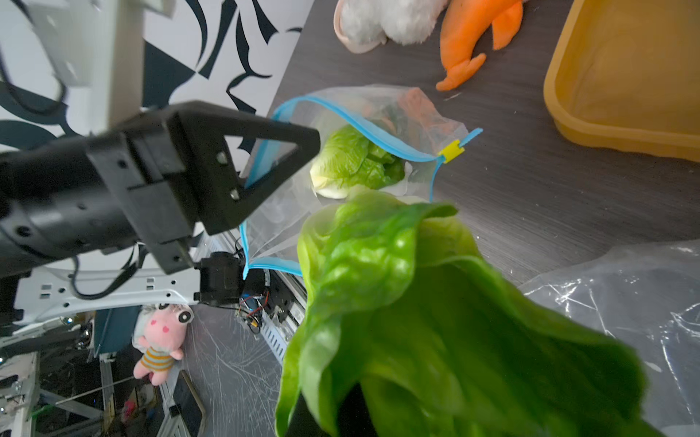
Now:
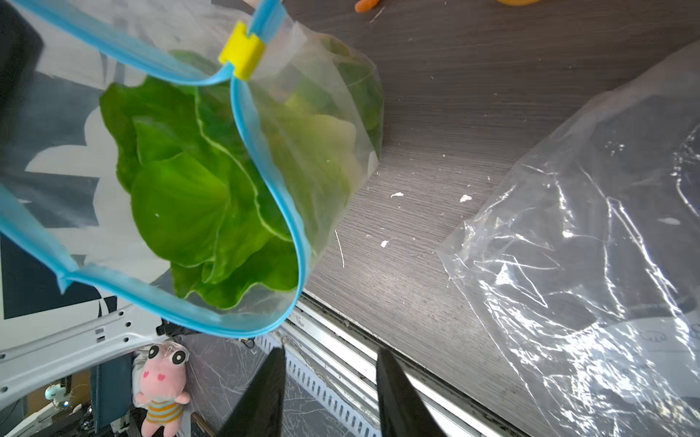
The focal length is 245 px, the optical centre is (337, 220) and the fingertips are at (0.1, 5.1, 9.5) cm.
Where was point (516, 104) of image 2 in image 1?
[552, 220]
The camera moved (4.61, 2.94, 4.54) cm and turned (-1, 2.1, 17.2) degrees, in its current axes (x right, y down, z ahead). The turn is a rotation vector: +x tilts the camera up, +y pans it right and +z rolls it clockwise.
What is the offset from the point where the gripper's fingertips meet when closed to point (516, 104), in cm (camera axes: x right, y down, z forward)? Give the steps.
Match in image 1: (552, 220)
Lens distortion: small, but non-square pixels can throw off triangulation
Depth ~ 23.0 cm
Right of the camera ~ 16.9 cm
Down from the camera ~ -10.2 cm
From the fingertips = (right, down, depth) - fingertips = (16.9, -10.2, 23.0) - (0.1, 5.1, 9.5) = (16.8, -15.3, 13.5) cm
Between the fingers? no
